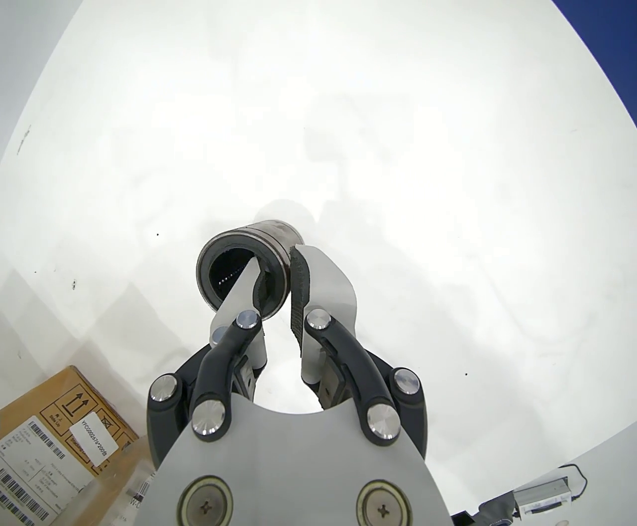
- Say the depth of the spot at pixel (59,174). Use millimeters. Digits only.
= 206
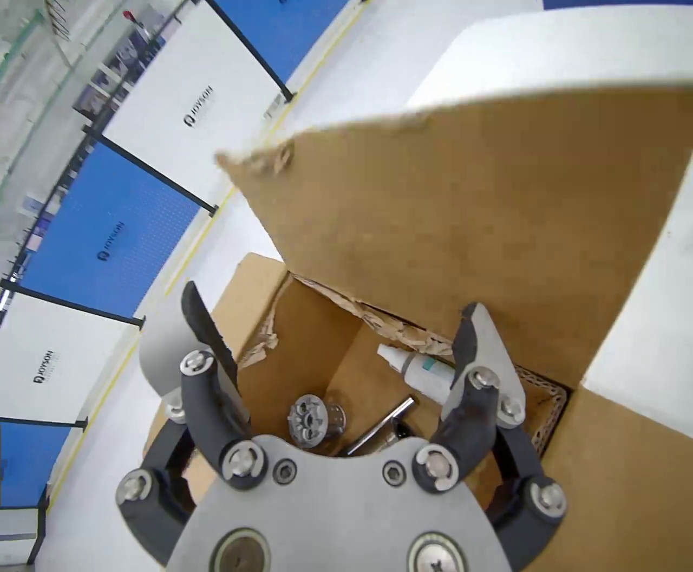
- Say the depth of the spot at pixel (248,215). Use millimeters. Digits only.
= 2176
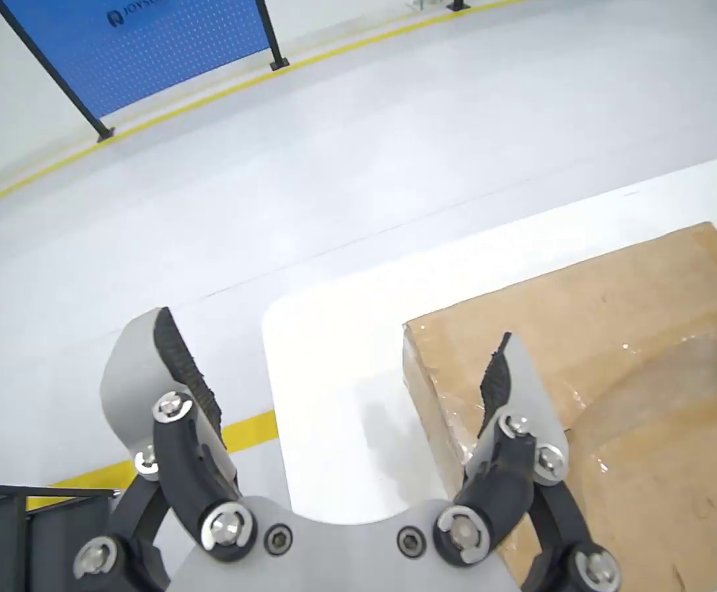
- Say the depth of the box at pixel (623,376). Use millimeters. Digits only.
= 230
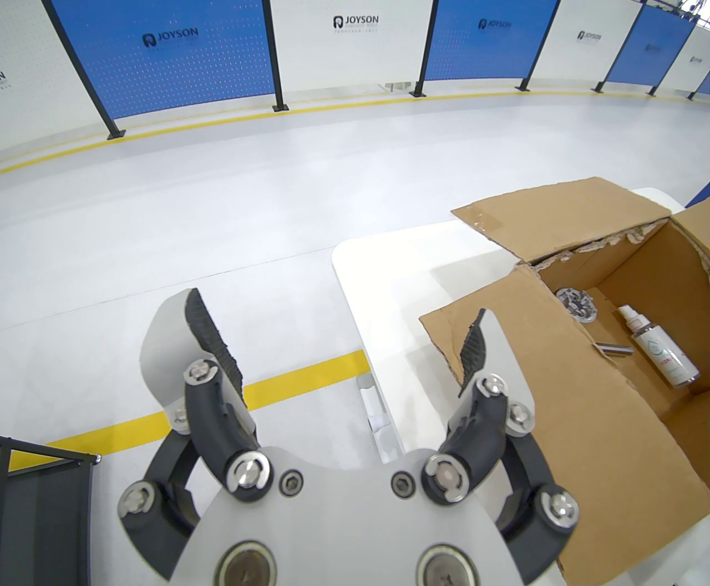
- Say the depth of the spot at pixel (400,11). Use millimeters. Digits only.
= 2083
